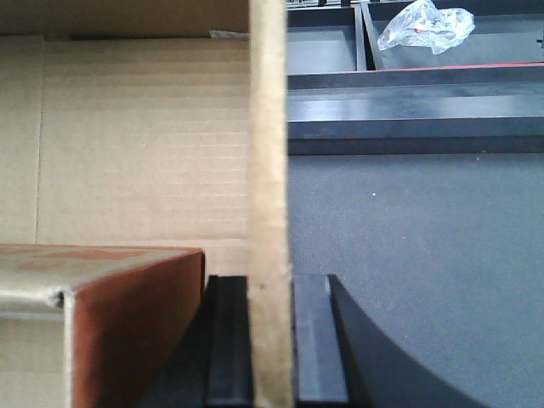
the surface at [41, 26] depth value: 10.3 in.
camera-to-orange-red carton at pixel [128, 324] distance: 4.7 in.
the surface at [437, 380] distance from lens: 2.6 in.
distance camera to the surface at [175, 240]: 10.1 in.
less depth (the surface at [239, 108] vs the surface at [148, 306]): The surface at [148, 306].
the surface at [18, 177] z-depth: 10.6 in.
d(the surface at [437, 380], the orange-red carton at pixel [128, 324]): 3.3 in.
